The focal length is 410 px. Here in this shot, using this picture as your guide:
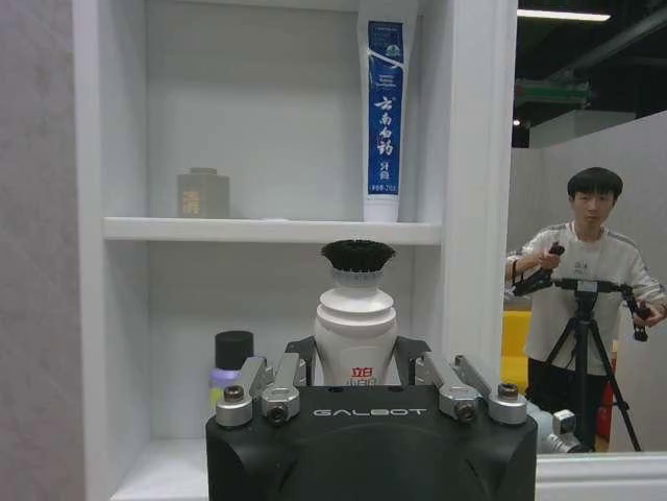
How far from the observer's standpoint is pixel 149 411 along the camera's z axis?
1.245 ft

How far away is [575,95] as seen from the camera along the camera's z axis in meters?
3.626

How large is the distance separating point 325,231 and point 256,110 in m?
0.148

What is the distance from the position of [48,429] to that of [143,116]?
306mm

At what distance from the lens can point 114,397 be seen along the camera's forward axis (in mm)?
317

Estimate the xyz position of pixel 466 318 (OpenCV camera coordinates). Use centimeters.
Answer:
(9.4, 4.6, 29.3)

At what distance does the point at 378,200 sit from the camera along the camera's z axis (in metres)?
0.362

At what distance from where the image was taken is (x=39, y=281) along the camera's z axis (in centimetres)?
36.2

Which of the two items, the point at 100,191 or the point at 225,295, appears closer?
the point at 100,191

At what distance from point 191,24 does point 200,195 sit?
0.168 m

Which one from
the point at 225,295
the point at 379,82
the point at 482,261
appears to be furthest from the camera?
the point at 225,295

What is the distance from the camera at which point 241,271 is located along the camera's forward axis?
1.285 feet

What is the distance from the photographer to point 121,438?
330 mm

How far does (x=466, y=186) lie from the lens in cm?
28.7

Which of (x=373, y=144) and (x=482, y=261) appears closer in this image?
(x=482, y=261)

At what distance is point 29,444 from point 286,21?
18.26 inches

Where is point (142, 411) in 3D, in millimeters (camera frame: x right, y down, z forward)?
(-178, 143, 366)

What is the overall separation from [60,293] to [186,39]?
26.1 centimetres

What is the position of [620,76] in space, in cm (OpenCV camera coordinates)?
(254.4, -160.6, 359.5)

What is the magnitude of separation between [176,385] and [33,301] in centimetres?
15.0

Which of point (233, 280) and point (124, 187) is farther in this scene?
point (233, 280)

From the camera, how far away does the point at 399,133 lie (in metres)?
0.346

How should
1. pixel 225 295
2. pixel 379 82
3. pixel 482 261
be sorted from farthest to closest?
pixel 225 295 → pixel 379 82 → pixel 482 261
